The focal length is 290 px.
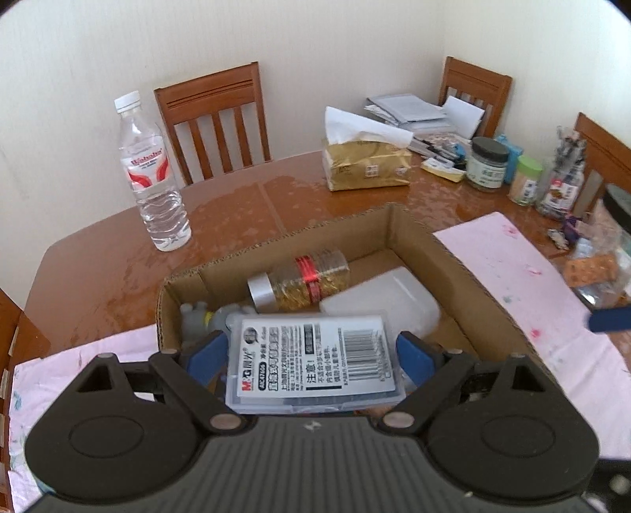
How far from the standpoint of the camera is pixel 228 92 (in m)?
0.892

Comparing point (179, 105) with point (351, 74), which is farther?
point (351, 74)

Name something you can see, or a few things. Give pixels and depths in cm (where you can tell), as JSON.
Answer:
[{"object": "tabletop", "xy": [99, 261], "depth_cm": 38.4}, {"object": "cardboard box", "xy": [451, 261], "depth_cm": 23.8}, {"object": "silver-capped jar", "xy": [300, 278], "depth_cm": 26.0}, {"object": "clear labelled case", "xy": [316, 365]}]

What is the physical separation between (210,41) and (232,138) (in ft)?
1.326

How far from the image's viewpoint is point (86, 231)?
449 millimetres

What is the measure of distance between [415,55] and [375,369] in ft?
4.800

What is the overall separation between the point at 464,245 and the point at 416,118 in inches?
32.84

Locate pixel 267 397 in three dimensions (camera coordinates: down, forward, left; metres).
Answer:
(0.062, 0.128, 0.021)

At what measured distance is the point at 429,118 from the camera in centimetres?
96.3

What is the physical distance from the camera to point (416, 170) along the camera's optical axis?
0.490 metres

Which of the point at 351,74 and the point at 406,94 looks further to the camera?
the point at 406,94

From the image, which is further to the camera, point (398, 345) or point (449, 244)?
point (449, 244)

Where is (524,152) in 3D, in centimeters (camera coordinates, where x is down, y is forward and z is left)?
(-46.6, 91.0, -87.6)

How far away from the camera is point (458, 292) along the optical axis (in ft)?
0.783

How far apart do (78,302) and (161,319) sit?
0.242 metres

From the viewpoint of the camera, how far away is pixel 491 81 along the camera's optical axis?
2.875 ft

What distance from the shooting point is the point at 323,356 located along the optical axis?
0.140m

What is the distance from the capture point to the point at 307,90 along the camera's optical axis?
3.443 feet
